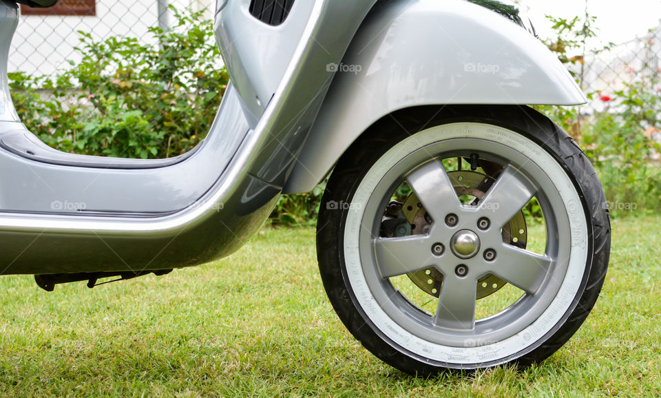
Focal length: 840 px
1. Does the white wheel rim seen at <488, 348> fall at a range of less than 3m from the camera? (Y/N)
Y
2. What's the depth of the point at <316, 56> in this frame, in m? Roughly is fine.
1.25m
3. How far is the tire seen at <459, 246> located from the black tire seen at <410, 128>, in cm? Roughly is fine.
20cm
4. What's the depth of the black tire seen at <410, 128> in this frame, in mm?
1335mm
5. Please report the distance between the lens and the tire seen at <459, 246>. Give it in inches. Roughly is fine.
53in
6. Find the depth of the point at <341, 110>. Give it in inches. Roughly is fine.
51in
